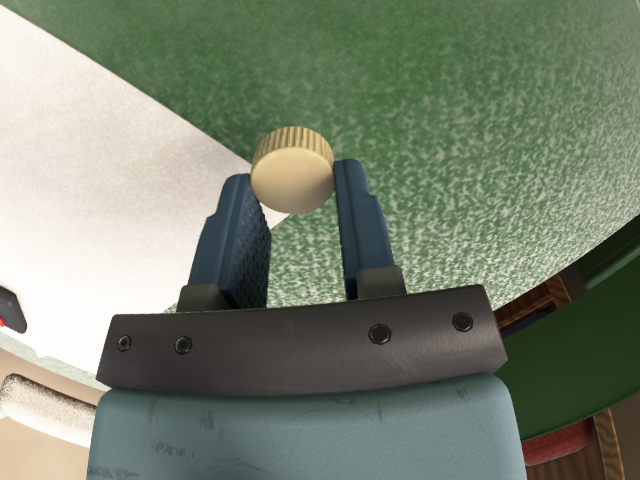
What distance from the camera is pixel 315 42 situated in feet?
0.439

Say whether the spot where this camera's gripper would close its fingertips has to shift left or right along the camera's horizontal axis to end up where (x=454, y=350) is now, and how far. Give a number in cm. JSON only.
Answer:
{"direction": "right", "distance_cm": 3.5}

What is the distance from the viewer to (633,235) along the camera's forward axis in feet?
2.355

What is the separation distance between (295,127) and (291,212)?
34 millimetres

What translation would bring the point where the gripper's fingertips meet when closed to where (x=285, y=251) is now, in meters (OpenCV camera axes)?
(-0.019, 0.024, 0.120)

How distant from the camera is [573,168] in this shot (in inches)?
7.42

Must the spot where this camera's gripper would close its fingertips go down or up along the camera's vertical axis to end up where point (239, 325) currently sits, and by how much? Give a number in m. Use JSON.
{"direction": "down", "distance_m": 0.034}

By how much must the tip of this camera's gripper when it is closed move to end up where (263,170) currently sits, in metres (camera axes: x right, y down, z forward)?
(-0.012, -0.009, -0.019)

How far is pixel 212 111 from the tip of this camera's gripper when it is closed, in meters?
0.080

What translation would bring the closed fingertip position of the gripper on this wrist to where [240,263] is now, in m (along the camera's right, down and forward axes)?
(-0.016, 0.023, -0.034)

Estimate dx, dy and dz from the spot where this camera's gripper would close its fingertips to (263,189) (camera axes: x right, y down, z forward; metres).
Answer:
(-0.013, -0.004, -0.013)

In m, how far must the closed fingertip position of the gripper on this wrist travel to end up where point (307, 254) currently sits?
0.127

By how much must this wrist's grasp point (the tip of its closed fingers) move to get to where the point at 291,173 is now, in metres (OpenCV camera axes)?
(-0.002, -0.008, -0.018)

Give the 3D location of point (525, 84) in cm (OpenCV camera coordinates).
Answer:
(12.0, -9.1, 14.4)

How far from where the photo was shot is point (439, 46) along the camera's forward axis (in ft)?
0.438

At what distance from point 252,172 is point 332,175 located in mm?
29

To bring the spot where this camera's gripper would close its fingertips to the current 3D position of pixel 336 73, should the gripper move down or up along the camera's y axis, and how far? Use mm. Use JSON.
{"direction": "up", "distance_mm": 69}

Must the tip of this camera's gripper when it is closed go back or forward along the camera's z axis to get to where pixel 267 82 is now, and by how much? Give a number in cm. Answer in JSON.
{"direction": "forward", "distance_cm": 1.9}

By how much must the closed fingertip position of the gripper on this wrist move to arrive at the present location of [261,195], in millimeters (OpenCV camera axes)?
(-14, -2, -11)

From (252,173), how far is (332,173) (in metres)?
0.029
